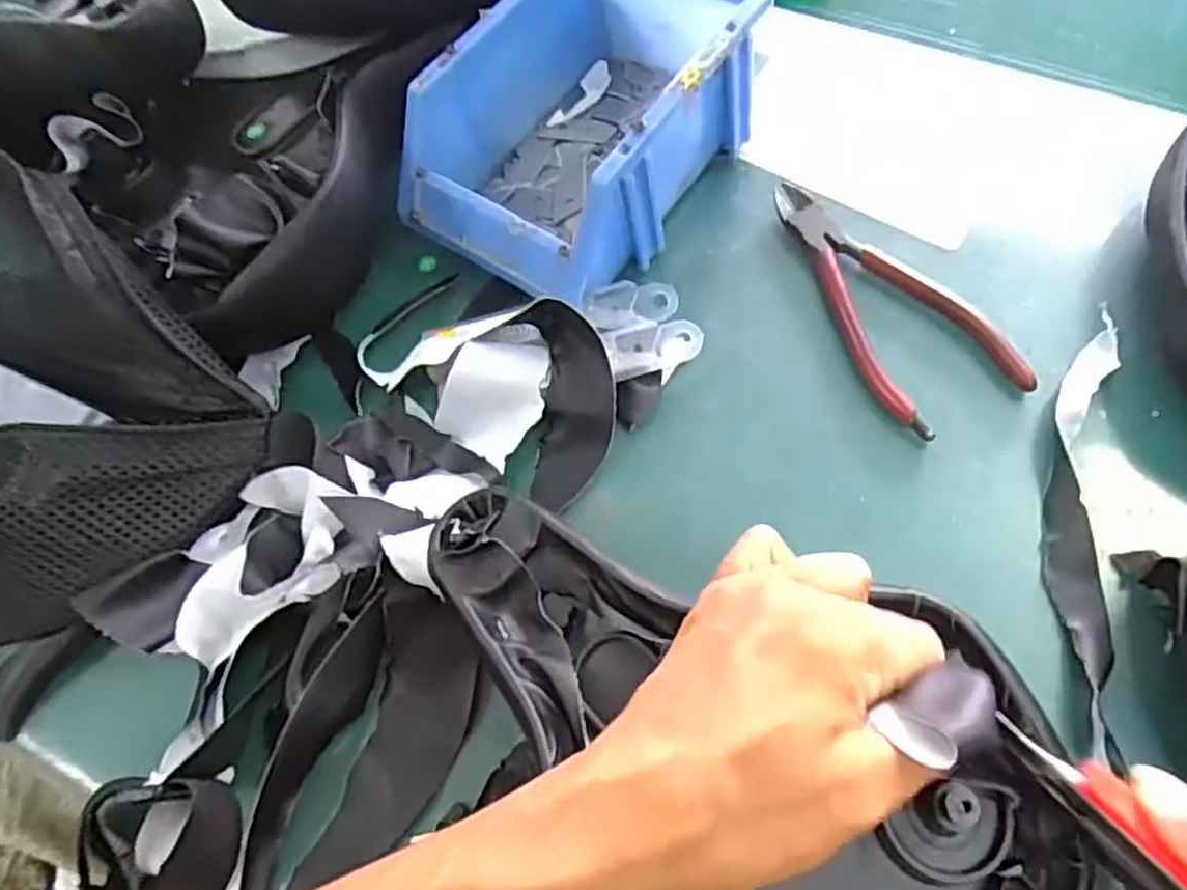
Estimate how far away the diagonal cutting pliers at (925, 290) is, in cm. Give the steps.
Opposite edges: (777, 186), (1037, 386)
Actual size across the line of sight: about 16.1 cm
Size in pixels = sqrt((1037 - 777)^2 + (386 - 186)^2) = 328 px
Focal length: about 750 px
Depth = focal length * actual size / size in pixels = 750 * 16.1 / 328 = 36.8 cm
